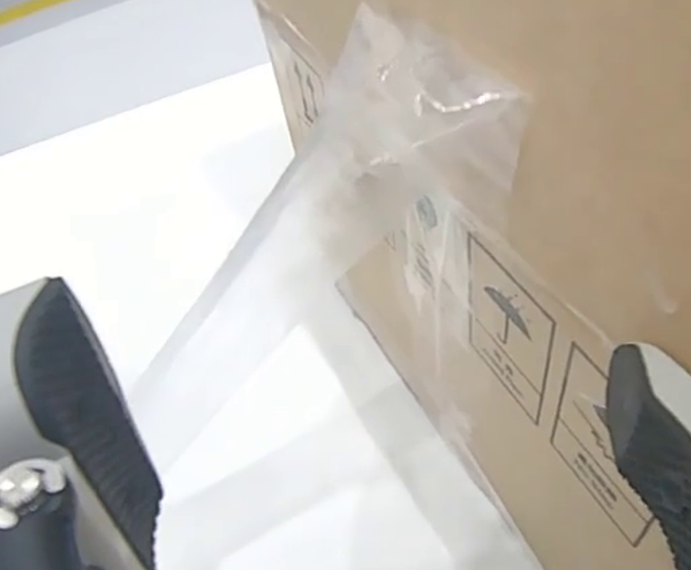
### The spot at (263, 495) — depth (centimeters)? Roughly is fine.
About 28 cm.

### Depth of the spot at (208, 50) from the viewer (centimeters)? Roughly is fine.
Approximately 177 cm.

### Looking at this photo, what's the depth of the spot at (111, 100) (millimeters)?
It's 1686 mm away.

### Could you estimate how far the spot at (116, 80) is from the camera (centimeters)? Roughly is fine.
About 175 cm from the camera.

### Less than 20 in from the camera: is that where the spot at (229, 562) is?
Yes

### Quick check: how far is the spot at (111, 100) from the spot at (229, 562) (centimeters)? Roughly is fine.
163 cm

